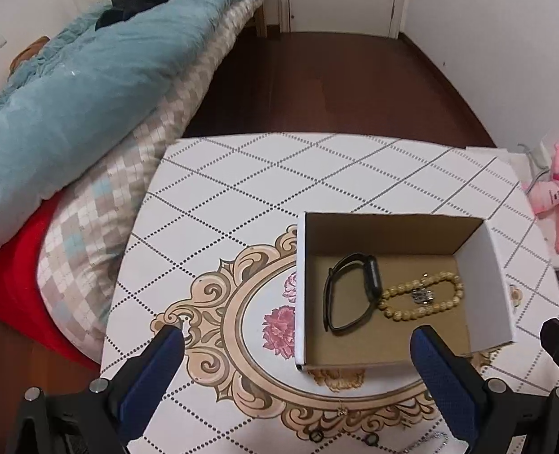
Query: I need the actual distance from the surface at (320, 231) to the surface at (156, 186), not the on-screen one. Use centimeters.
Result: approx 23.0 cm
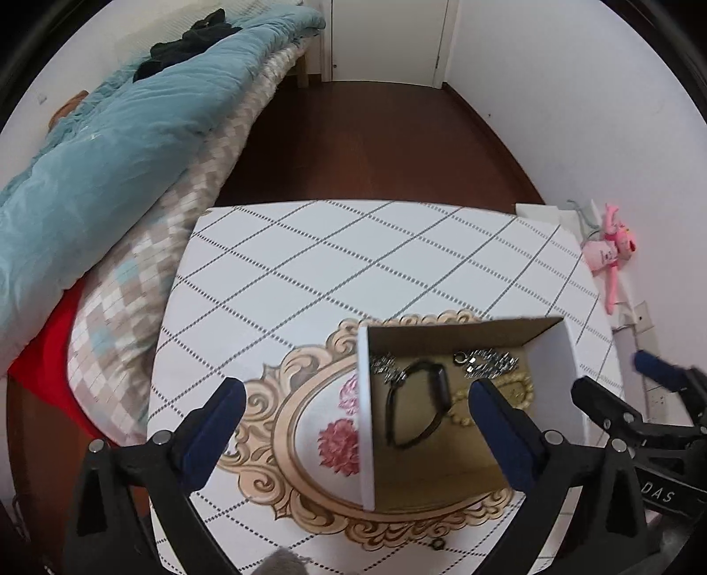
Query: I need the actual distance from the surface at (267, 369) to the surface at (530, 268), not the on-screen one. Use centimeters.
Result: approx 31.0 cm
